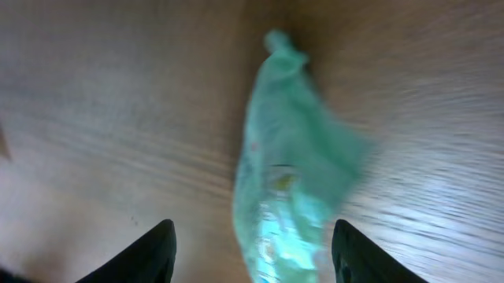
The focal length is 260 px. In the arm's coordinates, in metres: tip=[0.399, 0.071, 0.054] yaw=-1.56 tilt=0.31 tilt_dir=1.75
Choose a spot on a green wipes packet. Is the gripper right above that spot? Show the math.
Green wipes packet: at (303, 152)
Going straight down, the gripper lands at: (280, 159)
Gap right in the image ~ 0.011 m
Gap up in the image ~ 0.004 m
Image right, in the arm's axes = (cos(yaw), sin(yaw)) = (cos(-1.56), sin(-1.56)) = (0.011, -1.000)
Image up, in the arm's axes = (-sin(yaw), cos(yaw)) = (1.000, 0.011)
Move = gap right * image right + gap up * image up = 0.011 * (0.011, -1.000) + 0.004 * (1.000, 0.011) = (0.004, -0.011) m
New position = tip + move = (0.399, 0.071) + (0.004, -0.011) = (0.403, 0.060) m
Distance to move = sqrt(0.004**2 + (-0.011)**2) = 0.012 m
Lined up (within 0.02 m)? 0.012 < 0.02, so yes
